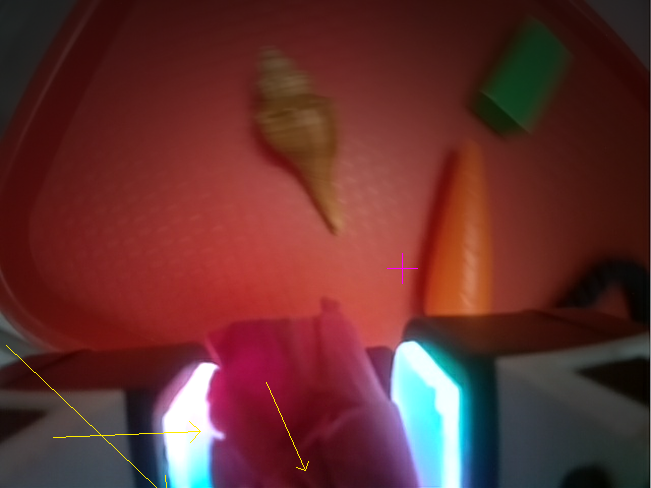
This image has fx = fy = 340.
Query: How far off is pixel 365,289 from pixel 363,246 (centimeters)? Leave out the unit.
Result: 2.3
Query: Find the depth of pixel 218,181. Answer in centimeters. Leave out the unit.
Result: 16.3
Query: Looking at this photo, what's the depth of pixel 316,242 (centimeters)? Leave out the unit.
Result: 17.2
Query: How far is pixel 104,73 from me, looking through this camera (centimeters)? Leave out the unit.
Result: 15.1
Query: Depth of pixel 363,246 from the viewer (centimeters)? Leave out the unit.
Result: 17.5
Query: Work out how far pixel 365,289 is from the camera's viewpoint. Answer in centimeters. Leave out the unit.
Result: 17.7
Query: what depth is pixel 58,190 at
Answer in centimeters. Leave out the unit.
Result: 15.2
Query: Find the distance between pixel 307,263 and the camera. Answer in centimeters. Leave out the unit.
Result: 17.2
